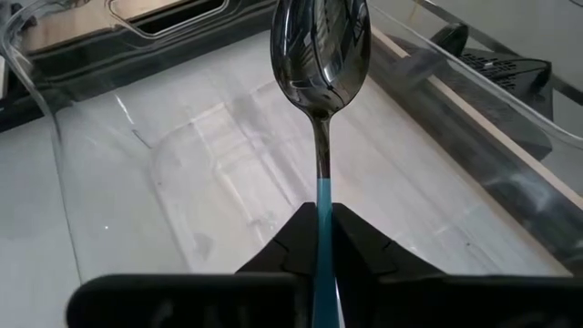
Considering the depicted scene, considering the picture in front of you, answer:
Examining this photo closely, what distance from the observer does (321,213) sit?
0.313 feet

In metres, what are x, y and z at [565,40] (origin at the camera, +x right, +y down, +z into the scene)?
(1.319, -0.611, 1.434)

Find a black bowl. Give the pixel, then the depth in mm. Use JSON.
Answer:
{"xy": [321, 46], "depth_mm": 108}

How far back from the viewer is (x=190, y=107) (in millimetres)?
248

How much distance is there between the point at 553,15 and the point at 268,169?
206.9 centimetres

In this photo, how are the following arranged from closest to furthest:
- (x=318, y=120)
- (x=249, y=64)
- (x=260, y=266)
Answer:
(x=260, y=266) → (x=318, y=120) → (x=249, y=64)

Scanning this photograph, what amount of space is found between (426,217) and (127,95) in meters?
0.262

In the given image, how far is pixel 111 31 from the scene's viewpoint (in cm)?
28.8

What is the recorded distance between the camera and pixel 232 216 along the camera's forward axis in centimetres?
19.3

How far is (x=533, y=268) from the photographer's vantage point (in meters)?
0.166

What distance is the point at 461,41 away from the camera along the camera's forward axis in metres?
0.234

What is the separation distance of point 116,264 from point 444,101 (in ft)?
0.817

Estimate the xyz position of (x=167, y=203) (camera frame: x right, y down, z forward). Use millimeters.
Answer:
(-88, 26, 202)

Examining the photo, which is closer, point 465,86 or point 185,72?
point 465,86

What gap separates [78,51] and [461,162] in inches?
13.40

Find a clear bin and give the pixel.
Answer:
[55, 100]

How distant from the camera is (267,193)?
0.200 meters

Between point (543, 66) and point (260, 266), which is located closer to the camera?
point (260, 266)

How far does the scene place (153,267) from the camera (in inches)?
7.08
